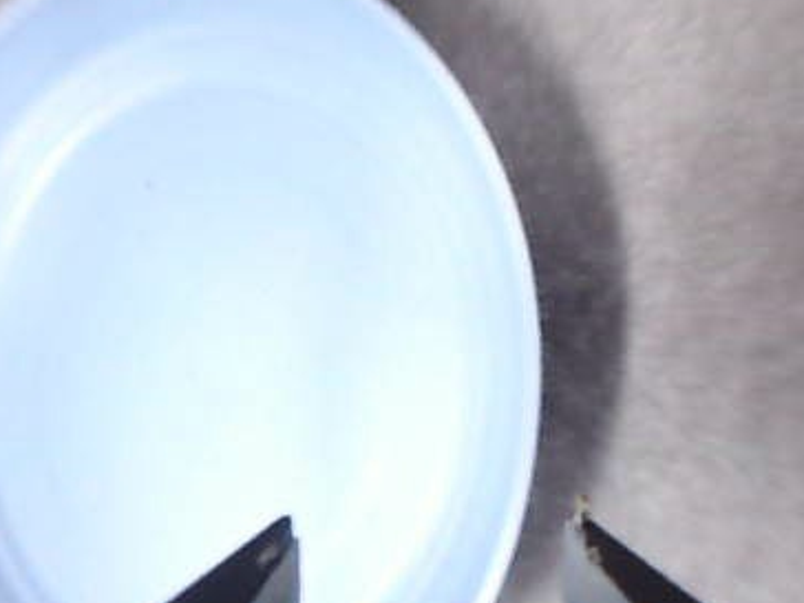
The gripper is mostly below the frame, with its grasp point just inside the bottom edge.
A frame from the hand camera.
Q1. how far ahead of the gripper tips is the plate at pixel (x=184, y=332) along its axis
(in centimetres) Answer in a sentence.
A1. The remaining forward travel before the fingers are even with the plate is 12.6 cm.

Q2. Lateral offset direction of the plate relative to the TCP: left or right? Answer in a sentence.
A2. The lateral correction needed for the plate is to the left.

